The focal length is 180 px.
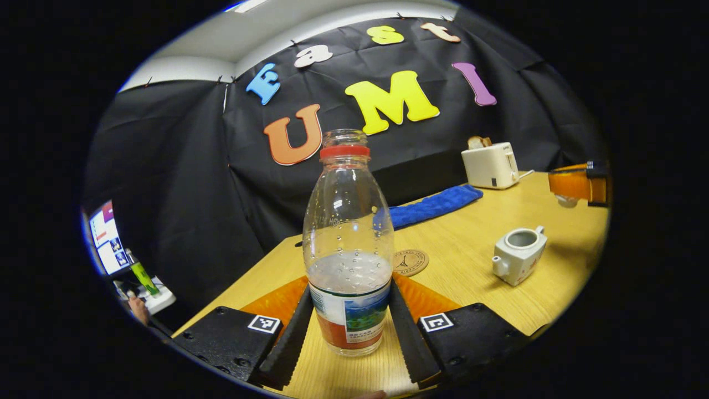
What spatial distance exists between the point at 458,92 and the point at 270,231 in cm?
110.1

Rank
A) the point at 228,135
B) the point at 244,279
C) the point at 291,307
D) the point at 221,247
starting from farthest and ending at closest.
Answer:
the point at 228,135 > the point at 221,247 > the point at 244,279 > the point at 291,307

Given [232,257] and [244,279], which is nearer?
[244,279]

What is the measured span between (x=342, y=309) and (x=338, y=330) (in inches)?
1.10

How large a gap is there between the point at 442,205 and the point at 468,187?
0.481 feet

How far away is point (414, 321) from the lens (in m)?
0.07

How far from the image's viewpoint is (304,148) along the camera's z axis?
65.7cm

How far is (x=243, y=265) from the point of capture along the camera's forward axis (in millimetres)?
610

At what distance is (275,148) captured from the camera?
674 millimetres

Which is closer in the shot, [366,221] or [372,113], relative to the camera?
[366,221]

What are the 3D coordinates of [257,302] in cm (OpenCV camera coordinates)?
(-6.1, 7.3, 8.2)

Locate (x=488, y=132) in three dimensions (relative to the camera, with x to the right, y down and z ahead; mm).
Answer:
(578, -335, 527)

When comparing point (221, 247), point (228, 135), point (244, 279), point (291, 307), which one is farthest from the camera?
point (228, 135)

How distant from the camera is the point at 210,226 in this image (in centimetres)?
54.7

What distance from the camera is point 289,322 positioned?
0.07 metres

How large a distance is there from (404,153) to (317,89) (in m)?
0.52

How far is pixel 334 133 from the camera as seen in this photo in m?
0.10

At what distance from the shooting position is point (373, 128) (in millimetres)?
609

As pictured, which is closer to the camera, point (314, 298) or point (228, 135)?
point (314, 298)

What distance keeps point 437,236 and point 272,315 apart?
341mm

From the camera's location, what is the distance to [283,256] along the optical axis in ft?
1.57

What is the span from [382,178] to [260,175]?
0.52 metres

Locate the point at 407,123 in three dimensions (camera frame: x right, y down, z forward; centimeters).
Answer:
(20.8, -34.1, 58.8)
